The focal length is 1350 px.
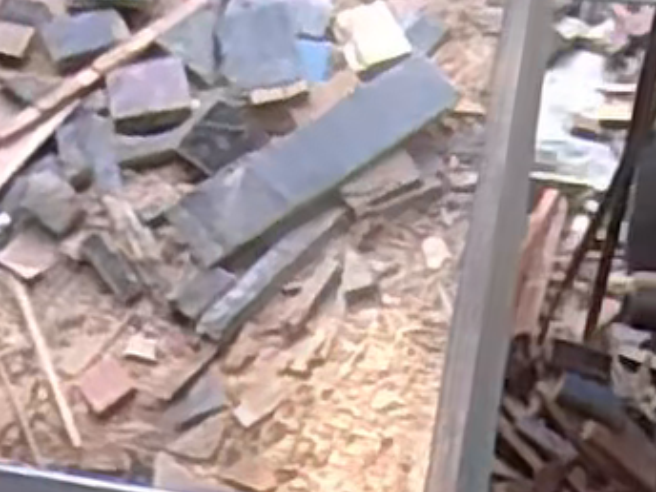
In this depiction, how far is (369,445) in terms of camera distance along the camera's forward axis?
0.83 m

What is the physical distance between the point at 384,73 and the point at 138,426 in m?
0.33

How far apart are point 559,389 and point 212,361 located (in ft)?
1.60

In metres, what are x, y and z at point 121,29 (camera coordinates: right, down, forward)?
(-0.165, -0.172, 1.078)

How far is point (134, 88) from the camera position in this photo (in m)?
1.03

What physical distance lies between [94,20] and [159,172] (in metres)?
0.18

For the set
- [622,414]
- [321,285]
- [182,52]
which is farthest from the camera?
[622,414]

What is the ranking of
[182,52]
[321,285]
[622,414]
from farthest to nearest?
1. [622,414]
2. [182,52]
3. [321,285]

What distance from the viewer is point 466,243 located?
2.974 ft

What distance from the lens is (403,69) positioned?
3.280 feet

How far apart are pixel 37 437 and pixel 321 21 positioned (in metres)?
0.40

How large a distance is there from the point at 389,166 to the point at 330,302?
0.386 ft

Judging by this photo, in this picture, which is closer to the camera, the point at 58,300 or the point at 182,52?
the point at 58,300

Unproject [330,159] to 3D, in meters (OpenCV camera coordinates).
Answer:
(0.002, -0.062, 0.967)

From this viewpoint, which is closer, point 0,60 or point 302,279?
point 302,279

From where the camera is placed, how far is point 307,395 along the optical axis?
2.831 ft

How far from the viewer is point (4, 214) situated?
973 mm

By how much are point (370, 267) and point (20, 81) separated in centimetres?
33.5

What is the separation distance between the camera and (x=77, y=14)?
109.2 cm

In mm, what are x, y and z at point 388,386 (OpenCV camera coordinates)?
(38, 89, 856)

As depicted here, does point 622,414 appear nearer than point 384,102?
No

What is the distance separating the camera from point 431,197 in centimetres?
95.2

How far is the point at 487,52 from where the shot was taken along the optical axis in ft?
3.43
